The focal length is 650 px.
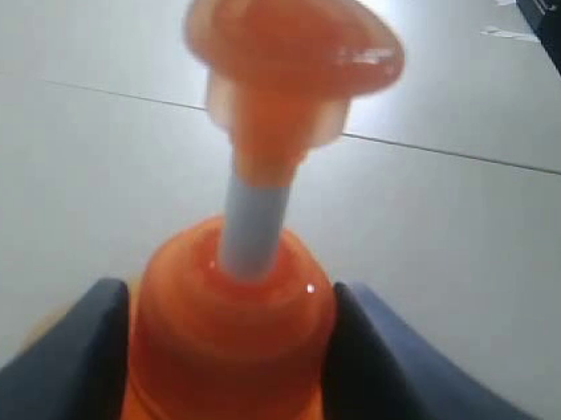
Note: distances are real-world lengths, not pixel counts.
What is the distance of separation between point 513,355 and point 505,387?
0.028 meters

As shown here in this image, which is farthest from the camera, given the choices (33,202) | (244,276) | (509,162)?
(509,162)

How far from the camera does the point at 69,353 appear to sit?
0.304 feet

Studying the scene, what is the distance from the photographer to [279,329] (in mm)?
108

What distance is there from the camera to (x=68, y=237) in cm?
44.4

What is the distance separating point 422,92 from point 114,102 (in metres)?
0.314

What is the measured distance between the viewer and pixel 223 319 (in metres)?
0.105

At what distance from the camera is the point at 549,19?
89.6 cm

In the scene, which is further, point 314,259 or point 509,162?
point 509,162

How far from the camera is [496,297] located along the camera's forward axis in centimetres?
47.1

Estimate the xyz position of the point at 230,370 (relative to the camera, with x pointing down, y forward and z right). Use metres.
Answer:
(0.026, 0.106, -0.008)

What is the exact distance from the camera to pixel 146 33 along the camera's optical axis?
0.687 m

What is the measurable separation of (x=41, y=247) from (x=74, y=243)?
0.072 feet

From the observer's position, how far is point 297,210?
0.508 meters

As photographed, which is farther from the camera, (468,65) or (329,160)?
(468,65)

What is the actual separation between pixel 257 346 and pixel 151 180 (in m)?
0.412

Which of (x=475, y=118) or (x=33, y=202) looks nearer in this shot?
(x=33, y=202)

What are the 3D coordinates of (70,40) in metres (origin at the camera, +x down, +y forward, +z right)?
(-0.174, 0.650, -0.215)

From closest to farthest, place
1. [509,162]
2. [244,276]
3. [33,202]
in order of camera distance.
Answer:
[244,276] → [33,202] → [509,162]

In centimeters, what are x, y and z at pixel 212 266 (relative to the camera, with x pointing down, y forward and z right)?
(0.9, 10.3, -1.1)

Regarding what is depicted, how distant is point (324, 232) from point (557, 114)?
334 mm

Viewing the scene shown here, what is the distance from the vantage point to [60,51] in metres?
0.631

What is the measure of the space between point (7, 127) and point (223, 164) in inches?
7.16
